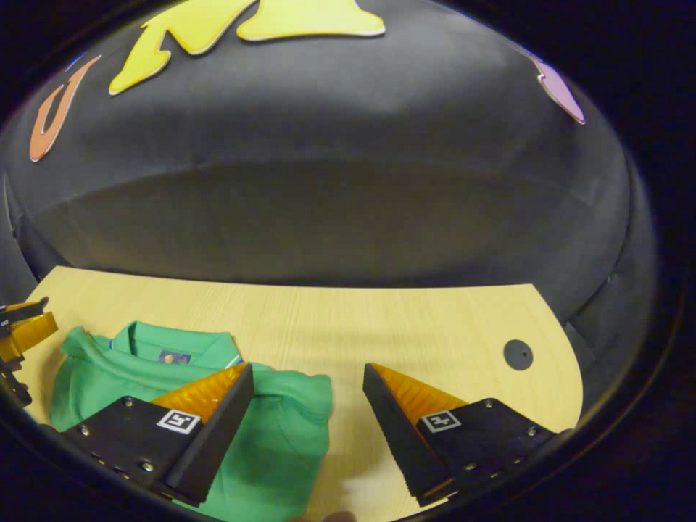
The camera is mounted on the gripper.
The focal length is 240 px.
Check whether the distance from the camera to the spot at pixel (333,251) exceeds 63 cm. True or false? false
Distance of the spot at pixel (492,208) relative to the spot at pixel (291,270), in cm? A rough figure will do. approx. 28 cm
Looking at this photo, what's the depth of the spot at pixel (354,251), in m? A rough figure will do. approx. 0.28 m
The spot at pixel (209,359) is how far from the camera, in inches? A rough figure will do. approx. 7 in
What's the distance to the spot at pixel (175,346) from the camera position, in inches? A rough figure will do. approx. 7 in
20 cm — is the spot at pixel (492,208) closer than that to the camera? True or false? false
